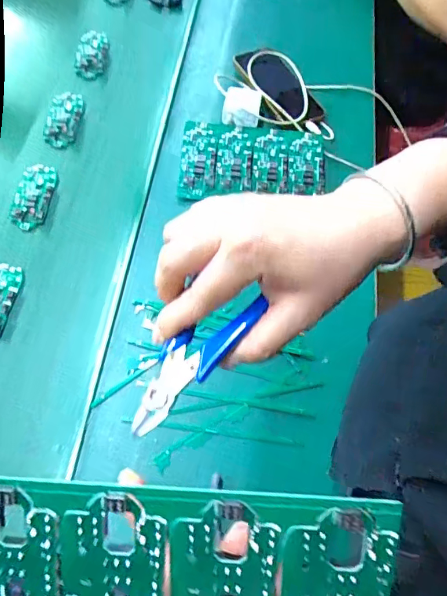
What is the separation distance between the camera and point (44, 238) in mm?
562

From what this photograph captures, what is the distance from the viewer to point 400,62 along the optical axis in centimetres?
86.8

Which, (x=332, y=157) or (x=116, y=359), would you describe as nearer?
(x=116, y=359)

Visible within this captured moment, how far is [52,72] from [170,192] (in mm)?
290

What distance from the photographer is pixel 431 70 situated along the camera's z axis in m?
0.87

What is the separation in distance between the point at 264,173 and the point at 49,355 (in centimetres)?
35.0

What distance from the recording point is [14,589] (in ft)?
0.67

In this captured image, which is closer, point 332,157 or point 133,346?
point 133,346

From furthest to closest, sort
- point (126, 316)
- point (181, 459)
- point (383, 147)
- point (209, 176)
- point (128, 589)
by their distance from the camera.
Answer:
point (383, 147) > point (209, 176) > point (126, 316) > point (181, 459) > point (128, 589)

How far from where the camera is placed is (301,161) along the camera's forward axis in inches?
23.93

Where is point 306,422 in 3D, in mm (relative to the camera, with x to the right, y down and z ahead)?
(88, 132, 482)

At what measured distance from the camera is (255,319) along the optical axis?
0.25 meters

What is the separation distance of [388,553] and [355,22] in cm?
96.2

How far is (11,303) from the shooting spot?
0.52 m

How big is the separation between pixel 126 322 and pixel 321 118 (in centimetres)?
40.9

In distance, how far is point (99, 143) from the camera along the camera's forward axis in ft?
2.08

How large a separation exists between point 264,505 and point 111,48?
694mm

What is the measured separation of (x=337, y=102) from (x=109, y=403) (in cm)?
56.2

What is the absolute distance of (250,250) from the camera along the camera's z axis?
0.22 m

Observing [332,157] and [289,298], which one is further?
[332,157]

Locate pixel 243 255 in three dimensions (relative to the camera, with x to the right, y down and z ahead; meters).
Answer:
(0.010, -0.021, 0.224)

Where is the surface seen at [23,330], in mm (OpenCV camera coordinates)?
(-226, 36, 513)

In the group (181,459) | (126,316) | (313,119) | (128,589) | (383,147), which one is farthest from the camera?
(383,147)
